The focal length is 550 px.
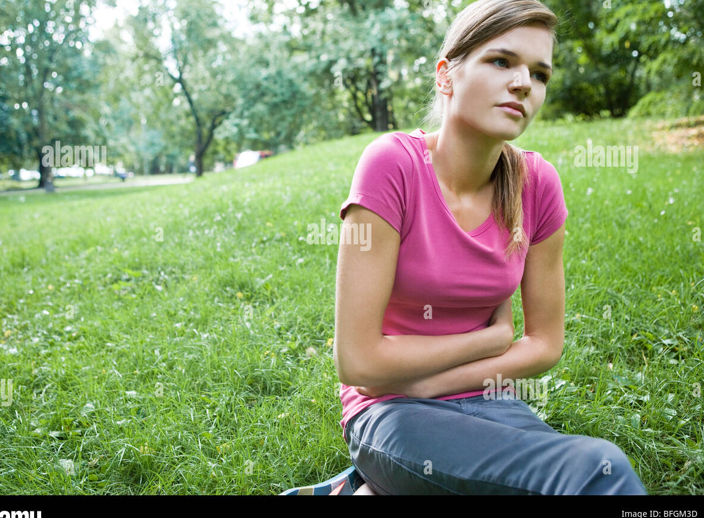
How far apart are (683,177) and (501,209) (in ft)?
19.6

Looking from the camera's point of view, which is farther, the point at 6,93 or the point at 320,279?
the point at 6,93

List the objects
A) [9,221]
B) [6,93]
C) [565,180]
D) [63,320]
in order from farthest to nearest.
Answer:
[6,93]
[9,221]
[565,180]
[63,320]

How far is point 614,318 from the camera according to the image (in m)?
3.53

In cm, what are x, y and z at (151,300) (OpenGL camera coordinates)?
(-164, -34, -446)

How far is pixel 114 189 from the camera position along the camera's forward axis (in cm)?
2501

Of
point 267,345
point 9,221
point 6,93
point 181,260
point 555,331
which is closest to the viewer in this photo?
point 555,331

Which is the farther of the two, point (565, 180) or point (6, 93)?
point (6, 93)

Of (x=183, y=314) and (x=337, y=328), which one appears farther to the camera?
(x=183, y=314)

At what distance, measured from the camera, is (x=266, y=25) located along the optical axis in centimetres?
2393

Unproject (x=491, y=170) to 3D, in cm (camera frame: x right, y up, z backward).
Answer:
(51, 32, -204)

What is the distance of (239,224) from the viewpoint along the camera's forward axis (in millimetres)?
6427

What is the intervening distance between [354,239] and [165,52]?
25577 mm

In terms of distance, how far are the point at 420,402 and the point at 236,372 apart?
1661mm

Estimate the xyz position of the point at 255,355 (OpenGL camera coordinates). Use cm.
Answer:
(-59, -58, -333)

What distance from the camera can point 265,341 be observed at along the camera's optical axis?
11.5 ft

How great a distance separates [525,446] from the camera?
1505mm

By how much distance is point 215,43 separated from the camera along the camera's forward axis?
24.0 m

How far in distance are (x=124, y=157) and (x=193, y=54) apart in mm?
12426

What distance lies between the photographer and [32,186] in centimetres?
2955

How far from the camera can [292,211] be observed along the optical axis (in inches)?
260

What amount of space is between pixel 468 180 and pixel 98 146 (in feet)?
79.3

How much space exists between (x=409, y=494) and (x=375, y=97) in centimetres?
2114
